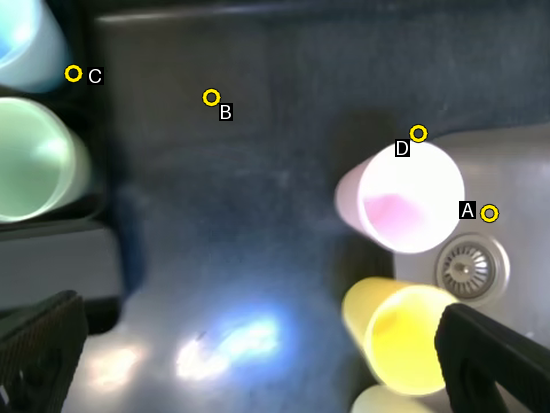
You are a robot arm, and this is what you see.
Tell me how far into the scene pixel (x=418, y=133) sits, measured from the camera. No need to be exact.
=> 38 centimetres
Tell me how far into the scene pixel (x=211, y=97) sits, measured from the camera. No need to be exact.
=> 34 centimetres
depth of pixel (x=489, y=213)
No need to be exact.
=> 39 centimetres
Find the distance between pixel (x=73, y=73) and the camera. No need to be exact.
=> 29 centimetres
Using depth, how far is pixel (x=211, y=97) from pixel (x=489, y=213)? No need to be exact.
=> 30 centimetres
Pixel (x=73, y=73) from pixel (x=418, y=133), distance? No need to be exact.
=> 32 centimetres
